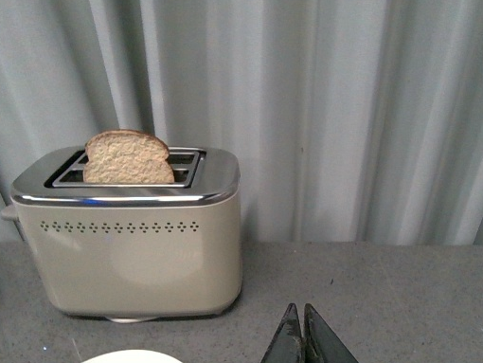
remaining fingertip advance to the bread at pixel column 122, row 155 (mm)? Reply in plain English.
Depth-wise, along the approach, the bread at pixel column 122, row 155 lies in front of the fingers by 333 millimeters.
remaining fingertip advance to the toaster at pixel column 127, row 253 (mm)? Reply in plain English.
Depth-wise, along the approach, the toaster at pixel column 127, row 253 lies in front of the fingers by 274 millimeters.
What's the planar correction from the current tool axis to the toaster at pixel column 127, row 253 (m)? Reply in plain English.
The sideways and vertical offset from the gripper's axis to the toaster at pixel column 127, row 253 is 0.156 meters left and 0.164 meters down.
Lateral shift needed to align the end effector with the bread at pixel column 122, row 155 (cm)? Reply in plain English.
The lateral move that lines the hand up with the bread at pixel column 122, row 155 is 16.3 centimeters left.
